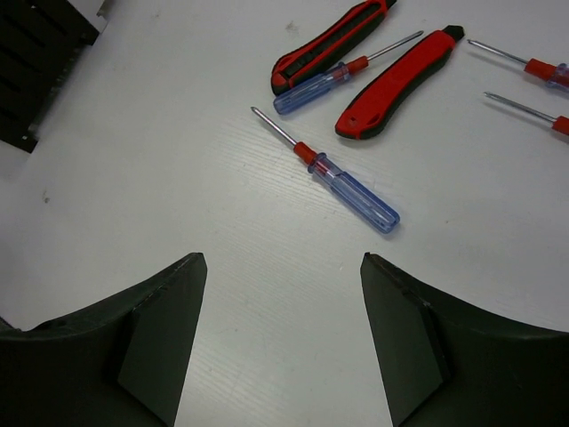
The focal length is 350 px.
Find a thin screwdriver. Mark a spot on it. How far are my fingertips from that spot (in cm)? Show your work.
Where the fingertips would meet: at (281, 261), depth ≈ 14.9 cm
Thin screwdriver: at (324, 82), depth ≈ 34.7 cm
Forward = object depth - fingertip depth = 34.7 - 14.9 = 19.8 cm
Right of the fingertips ≈ 4.3 cm
Down from the fingertips ≈ -15.0 cm
Distance = √(forward² + right² + down²) = √(19.8² + 4.3² + (-15.0)²) = 25.2 cm
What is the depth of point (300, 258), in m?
0.32
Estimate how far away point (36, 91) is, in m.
0.43
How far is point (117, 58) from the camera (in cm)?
45.2
